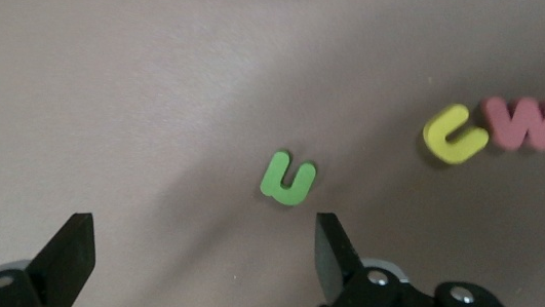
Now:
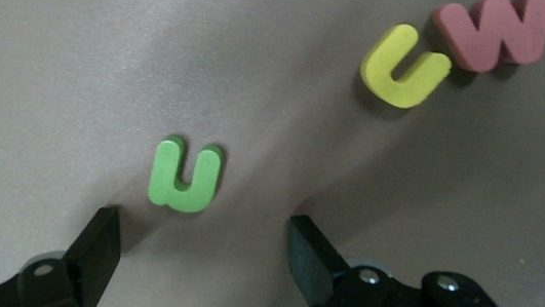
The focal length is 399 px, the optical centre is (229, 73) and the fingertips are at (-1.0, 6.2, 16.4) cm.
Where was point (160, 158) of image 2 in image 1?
[274, 163]
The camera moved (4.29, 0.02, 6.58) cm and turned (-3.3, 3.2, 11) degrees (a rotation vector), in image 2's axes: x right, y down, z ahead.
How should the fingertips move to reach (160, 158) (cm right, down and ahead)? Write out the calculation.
Match in image 1: (274, 163)
Lens distortion: small
Corrected for the turn = (274, 163) rotated by (3.3, -3.2, -11) degrees = (265, 131)
Shift in x = 265 - 160 = 105 px
Pixels from centre = 265 - 229 = 36 px
Depth = (focal length * move right - pixels from centre * move ahead) / shift = (399 * 4.29 - 36 * 6.58) / 105 = (1711.71 - 236.88) / 105 = 1474.83 / 105 = 14.0 cm
Right of the camera = (x - centre x) * depth / focal length = (160 - 229) * 14.0 / 399 = -2.4 cm
Down from the camera = (y - centre y) * depth / focal length = (158 - 73) * 14.0 / 399 = 3.0 cm
From the fingertips = (right, down, depth) - fingertips = (-2.4, 3.0, 14.0) - (-1.0, 6.2, 16.4) = (-1.4, -3.2, -2.4) cm
Would closing now pinch that exact spot? no
